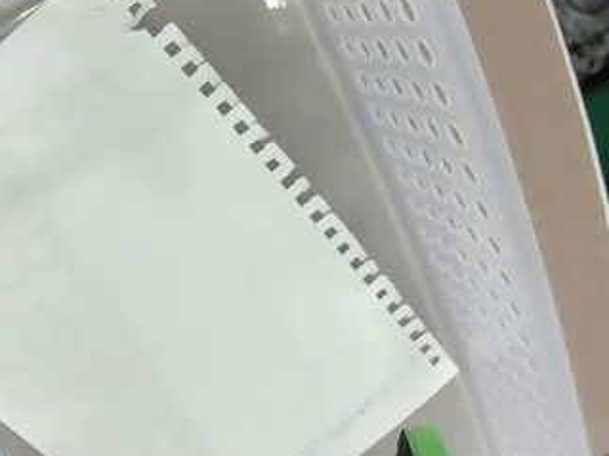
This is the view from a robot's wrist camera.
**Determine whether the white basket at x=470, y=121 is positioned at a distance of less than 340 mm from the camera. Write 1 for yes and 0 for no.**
1

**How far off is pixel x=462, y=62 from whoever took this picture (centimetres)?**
16.2 cm or so.

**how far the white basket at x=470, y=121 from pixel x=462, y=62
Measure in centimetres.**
Estimated: 1.5 cm.

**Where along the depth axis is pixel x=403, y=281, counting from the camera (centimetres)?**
26.1 cm from the camera.

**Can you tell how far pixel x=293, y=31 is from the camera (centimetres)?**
Looks like 22.1 cm.

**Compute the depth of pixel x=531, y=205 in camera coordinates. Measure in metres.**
Estimated at 0.273 m.

